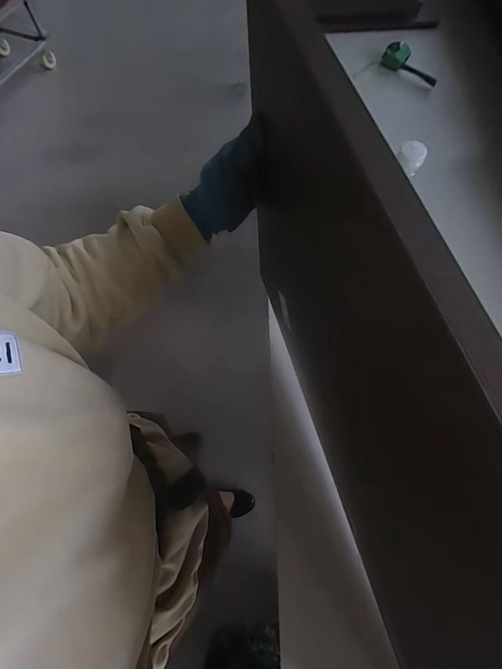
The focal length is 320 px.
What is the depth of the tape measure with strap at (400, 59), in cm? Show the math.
Edge pixels: (381, 57), (436, 80)
Physical size ≈ 17.1 cm
Size in the image = √((436 − 381)² + (80 − 57)²) = 60 px
Depth = focal length × physical size / size in the image = 320 × 17.1 / 60 = 91.2 cm
